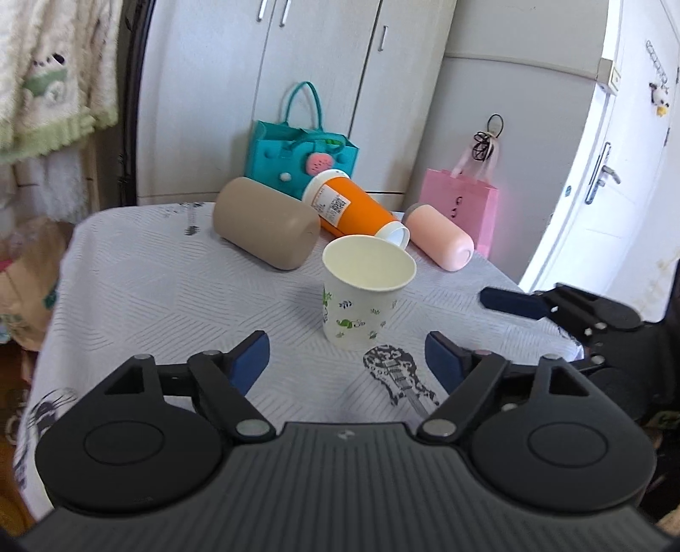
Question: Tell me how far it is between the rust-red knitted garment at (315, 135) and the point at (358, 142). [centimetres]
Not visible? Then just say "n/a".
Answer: n/a

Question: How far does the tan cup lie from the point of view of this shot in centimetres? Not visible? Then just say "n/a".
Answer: I'd estimate 30.8 cm.

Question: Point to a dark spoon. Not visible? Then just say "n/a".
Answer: n/a

